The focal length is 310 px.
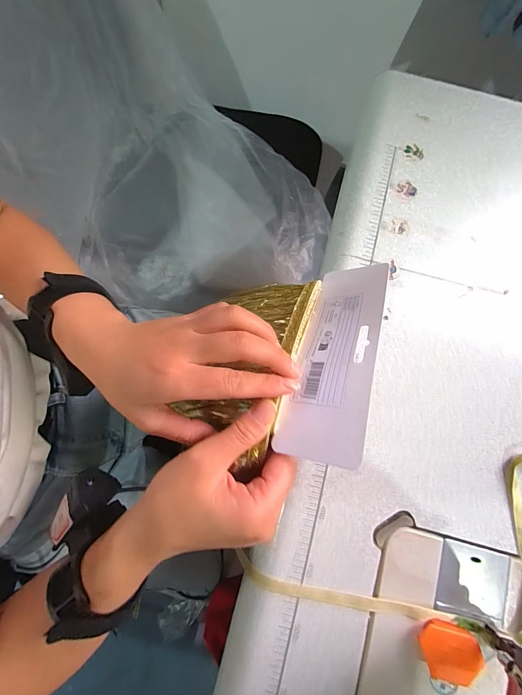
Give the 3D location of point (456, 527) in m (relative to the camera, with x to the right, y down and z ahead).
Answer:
(0.183, 0.170, 0.310)

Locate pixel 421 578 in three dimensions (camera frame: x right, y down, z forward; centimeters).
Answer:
(14.7, 21.3, 30.3)

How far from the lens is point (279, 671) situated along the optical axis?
0.931 feet

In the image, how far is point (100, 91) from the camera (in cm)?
50.4

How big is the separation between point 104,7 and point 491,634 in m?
0.889

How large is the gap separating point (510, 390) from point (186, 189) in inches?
23.50

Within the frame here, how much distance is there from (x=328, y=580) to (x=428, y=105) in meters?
0.528

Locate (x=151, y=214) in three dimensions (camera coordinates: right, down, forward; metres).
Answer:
(-0.218, -0.264, 0.601)

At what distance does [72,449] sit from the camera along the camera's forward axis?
33.4 centimetres

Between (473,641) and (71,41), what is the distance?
0.860 metres

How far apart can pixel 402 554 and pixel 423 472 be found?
0.255ft

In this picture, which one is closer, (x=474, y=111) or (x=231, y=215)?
(x=474, y=111)

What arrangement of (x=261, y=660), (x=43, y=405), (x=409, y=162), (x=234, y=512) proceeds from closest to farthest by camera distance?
(x=234, y=512) → (x=261, y=660) → (x=43, y=405) → (x=409, y=162)

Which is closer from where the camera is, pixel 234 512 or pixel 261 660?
pixel 234 512

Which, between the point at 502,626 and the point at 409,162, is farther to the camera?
the point at 409,162

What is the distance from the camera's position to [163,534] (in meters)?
0.182

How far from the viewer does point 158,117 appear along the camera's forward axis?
0.601 metres

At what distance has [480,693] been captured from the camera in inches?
11.26

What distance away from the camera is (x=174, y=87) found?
0.577m

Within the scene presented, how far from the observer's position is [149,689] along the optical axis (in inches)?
51.63

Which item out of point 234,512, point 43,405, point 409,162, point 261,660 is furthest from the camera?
point 409,162

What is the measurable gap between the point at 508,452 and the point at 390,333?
6.39 inches

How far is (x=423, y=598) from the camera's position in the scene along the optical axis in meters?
0.300
